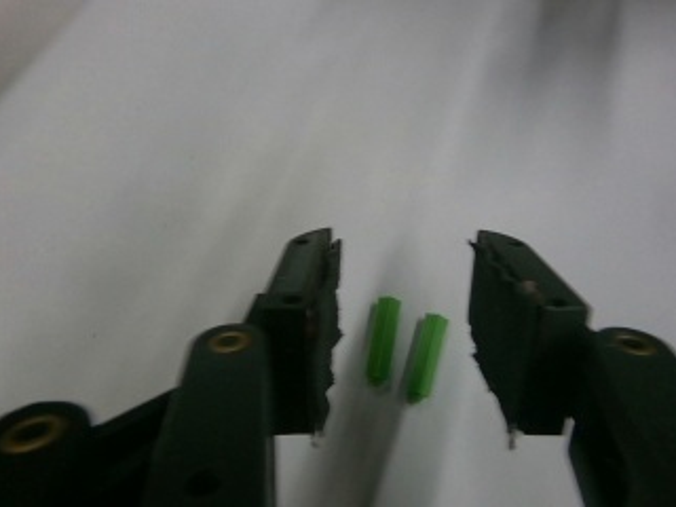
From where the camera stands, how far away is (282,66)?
0.177 metres

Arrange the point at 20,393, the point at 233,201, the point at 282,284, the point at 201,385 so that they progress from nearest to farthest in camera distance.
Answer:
the point at 201,385, the point at 282,284, the point at 20,393, the point at 233,201

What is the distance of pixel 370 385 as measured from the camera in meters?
0.130

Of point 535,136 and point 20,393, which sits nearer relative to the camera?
point 20,393

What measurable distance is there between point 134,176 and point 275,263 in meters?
0.056

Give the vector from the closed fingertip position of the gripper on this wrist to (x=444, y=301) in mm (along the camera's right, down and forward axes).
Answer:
(18, 7, 29)

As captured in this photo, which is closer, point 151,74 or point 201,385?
point 201,385

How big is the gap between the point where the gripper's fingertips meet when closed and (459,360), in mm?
39

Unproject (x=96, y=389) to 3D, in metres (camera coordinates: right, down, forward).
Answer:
(-0.064, 0.036, 0.125)

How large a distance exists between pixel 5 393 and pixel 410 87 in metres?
0.163

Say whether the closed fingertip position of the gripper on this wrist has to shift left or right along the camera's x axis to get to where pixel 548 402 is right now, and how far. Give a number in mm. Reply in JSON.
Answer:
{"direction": "right", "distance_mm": 20}

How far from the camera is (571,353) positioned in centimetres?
7.3

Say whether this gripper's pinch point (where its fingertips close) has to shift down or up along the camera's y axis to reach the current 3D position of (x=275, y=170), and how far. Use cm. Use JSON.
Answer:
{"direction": "up", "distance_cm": 3.6}

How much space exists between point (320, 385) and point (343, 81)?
0.129 meters

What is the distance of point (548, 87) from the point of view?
183 millimetres

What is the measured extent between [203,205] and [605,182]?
0.473ft

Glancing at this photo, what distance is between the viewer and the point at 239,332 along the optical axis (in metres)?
0.074

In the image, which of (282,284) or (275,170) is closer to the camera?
(282,284)

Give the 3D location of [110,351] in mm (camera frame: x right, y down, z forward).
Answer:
(-63, 27, 130)

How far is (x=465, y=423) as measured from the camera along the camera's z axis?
0.418 feet

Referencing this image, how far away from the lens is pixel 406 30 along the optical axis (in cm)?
19.0

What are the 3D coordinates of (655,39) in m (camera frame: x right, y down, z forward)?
(0.145, -0.098, 0.201)

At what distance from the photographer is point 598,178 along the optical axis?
16.6 centimetres

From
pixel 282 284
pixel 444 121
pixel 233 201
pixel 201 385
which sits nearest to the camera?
pixel 201 385

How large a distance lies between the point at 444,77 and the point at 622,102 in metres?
0.075

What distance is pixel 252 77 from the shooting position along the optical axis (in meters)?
0.174

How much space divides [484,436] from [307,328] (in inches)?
3.09
